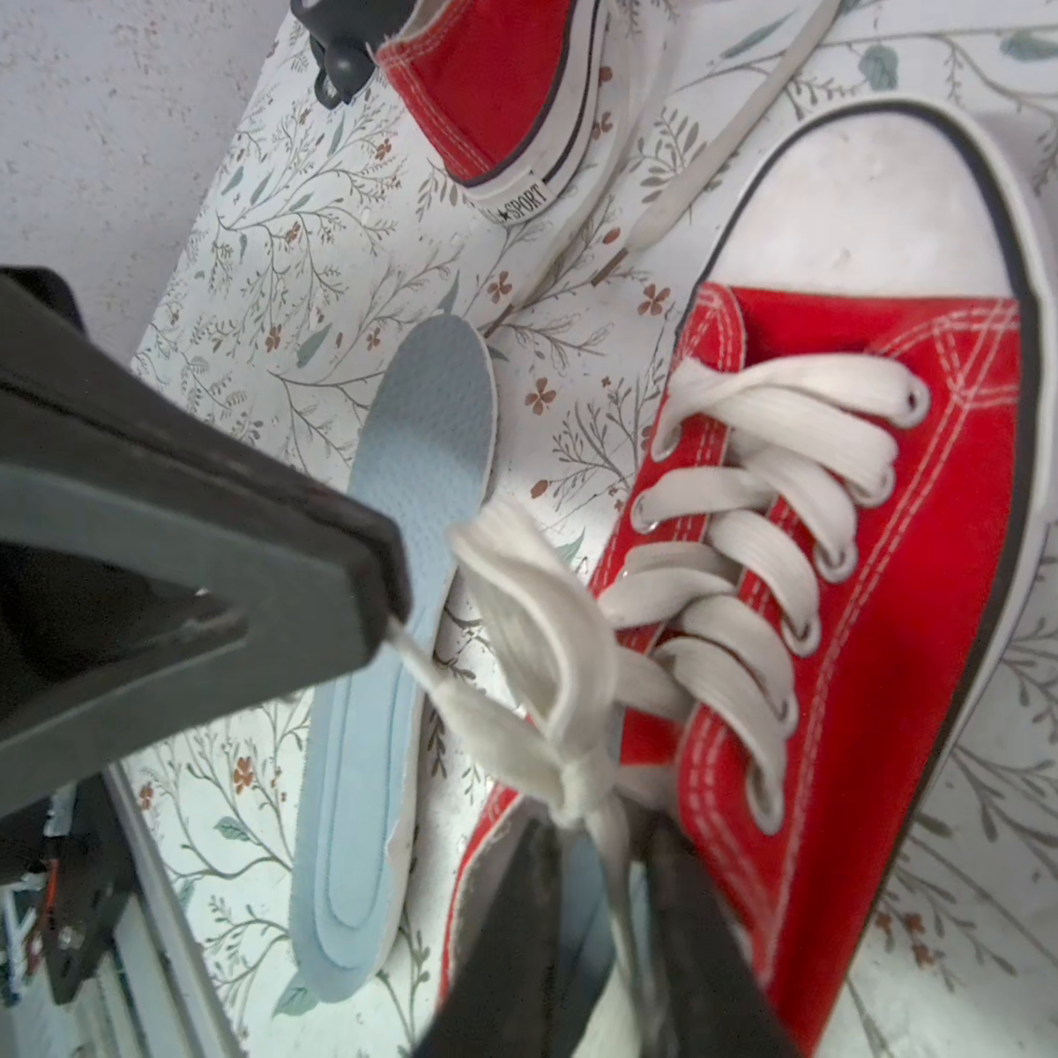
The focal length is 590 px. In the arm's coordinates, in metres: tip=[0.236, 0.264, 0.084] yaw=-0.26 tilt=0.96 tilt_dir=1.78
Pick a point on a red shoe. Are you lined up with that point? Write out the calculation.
Red shoe: at (813, 585)
Going straight down, the gripper lands at: (606, 855)
Offset right in the picture ≈ 0.032 m
Offset up in the picture ≈ 0.042 m
Picture right, in the arm's axes = (cos(yaw), sin(yaw)) = (cos(-0.26), sin(-0.26)) = (0.966, -0.257)
Picture up, in the arm's axes = (-sin(yaw), cos(yaw)) = (0.257, 0.966)
Move = offset right · picture right + offset up · picture up = 0.032 · (0.966, -0.257) + 0.042 · (0.257, 0.966) = (0.042, 0.032) m
Goal = tip + move = (0.236, 0.264) + (0.042, 0.032) = (0.278, 0.296) m
Length of the move = √(0.042² + 0.032²) = 0.053 m
Lined up (within 0.02 m)? 0.053 ≥ 0.02, so no
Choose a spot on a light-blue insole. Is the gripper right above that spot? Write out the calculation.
Light-blue insole: at (425, 446)
Going straight down, the gripper lands at: (606, 855)
Offset right in the picture ≈ -0.127 m
Offset up in the picture ≈ 0.128 m
Picture right, in the arm's axes = (cos(yaw), sin(yaw)) = (cos(-0.26), sin(-0.26)) = (0.966, -0.257)
Picture up, in the arm's axes = (-sin(yaw), cos(yaw)) = (0.257, 0.966)
Move = offset right · picture right + offset up · picture up = -0.127 · (0.966, -0.257) + 0.128 · (0.257, 0.966) = (-0.090, 0.156) m
Goal = tip + move = (0.236, 0.264) + (-0.090, 0.156) = (0.146, 0.420) m
Length of the move = √((-0.090)² + 0.156²) = 0.180 m
Lined up (within 0.02 m)? 0.180 ≥ 0.02, so no
